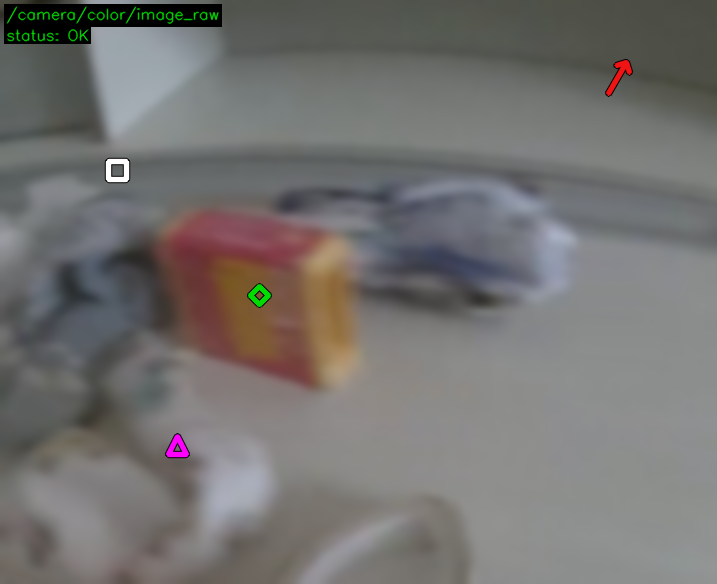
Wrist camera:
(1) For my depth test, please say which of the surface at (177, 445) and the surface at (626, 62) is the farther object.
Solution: surface at (626, 62)
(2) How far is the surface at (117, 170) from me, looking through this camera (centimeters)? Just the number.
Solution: 32
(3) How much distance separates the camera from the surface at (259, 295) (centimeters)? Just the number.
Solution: 17
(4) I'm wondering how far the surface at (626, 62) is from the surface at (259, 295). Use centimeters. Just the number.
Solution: 32
